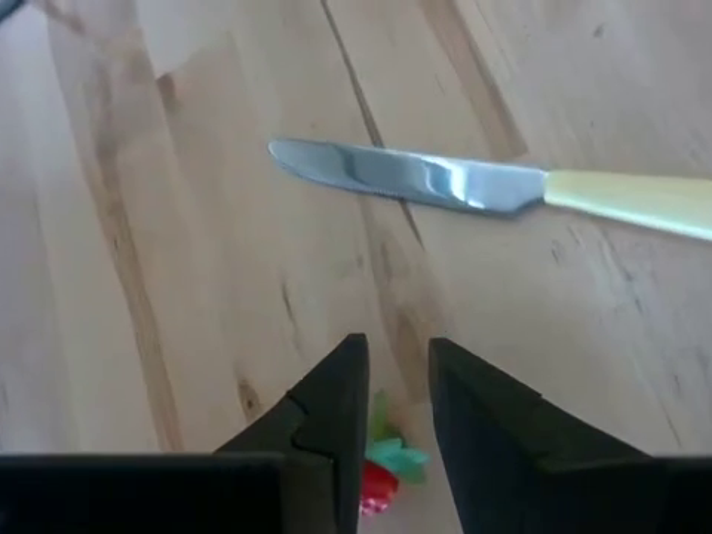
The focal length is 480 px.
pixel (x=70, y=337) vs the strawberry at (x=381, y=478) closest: The strawberry at (x=381, y=478).
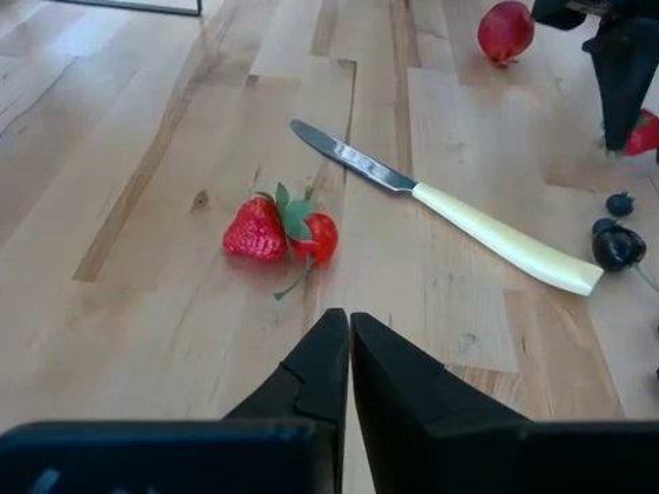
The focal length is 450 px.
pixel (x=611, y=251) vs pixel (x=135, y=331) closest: Pixel (x=135, y=331).
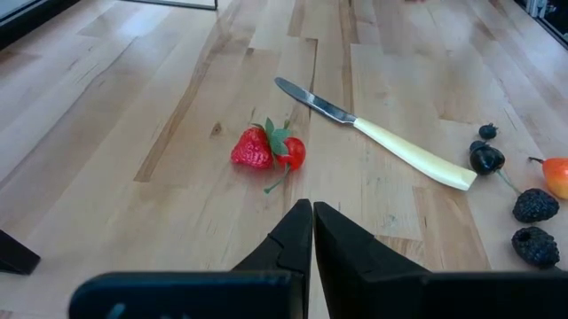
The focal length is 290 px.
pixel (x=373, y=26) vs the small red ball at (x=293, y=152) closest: The small red ball at (x=293, y=152).
